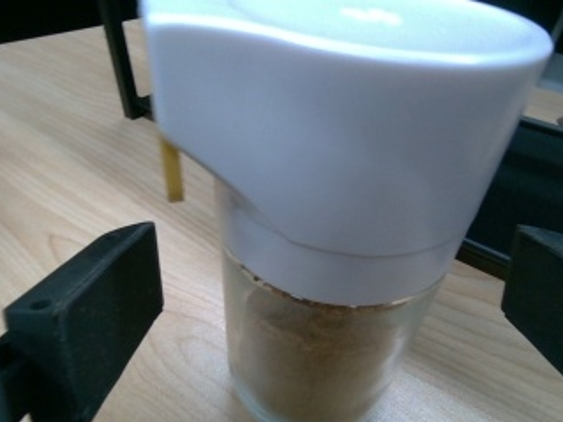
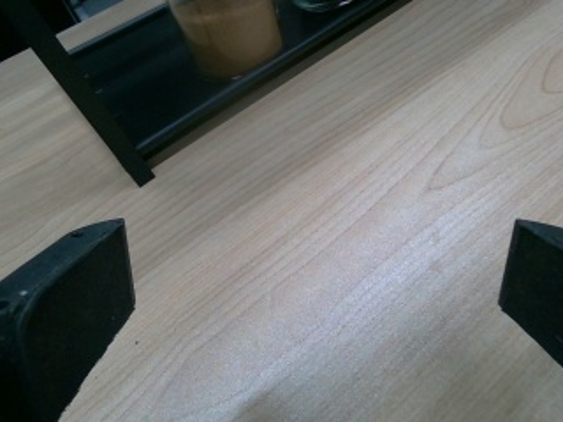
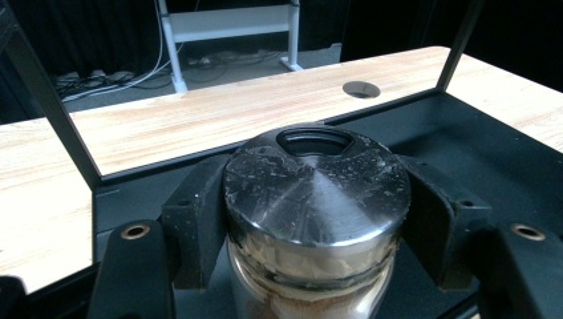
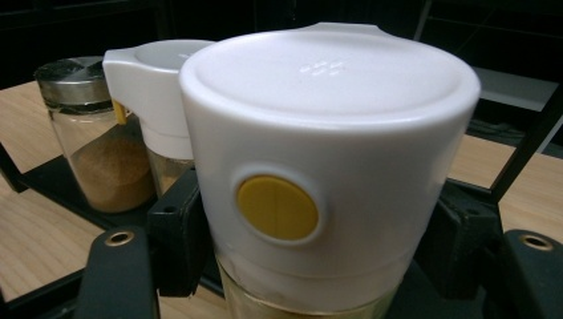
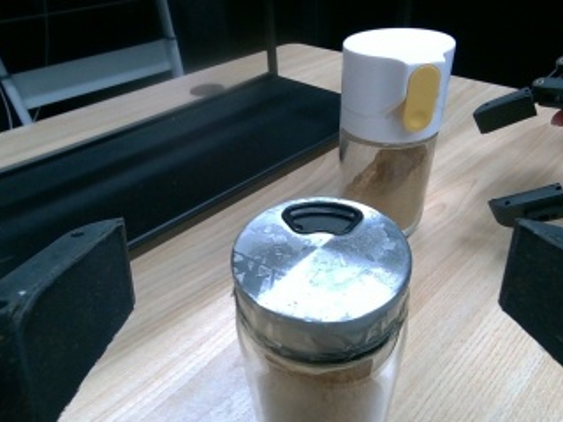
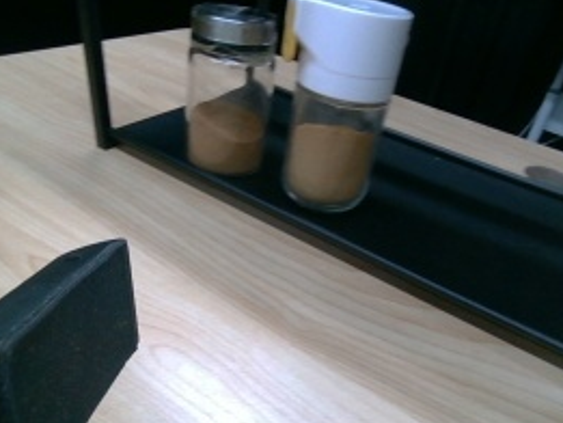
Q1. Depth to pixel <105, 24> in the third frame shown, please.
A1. 158.6 cm

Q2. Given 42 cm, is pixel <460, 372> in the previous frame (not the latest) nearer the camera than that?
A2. yes

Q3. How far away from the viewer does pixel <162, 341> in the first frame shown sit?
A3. 10.6 cm

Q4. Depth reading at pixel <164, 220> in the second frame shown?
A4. 15.6 cm

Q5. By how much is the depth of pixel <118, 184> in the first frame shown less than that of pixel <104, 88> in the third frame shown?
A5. 149.8 cm

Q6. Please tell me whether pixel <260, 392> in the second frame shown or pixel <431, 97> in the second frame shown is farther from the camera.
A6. pixel <431, 97> in the second frame shown

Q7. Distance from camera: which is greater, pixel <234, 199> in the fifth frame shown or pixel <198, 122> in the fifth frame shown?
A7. pixel <198, 122> in the fifth frame shown

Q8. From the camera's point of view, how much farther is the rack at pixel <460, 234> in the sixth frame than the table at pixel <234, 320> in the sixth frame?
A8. 7.4 cm

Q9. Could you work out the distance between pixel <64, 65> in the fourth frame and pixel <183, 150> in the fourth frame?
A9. 11.5 cm

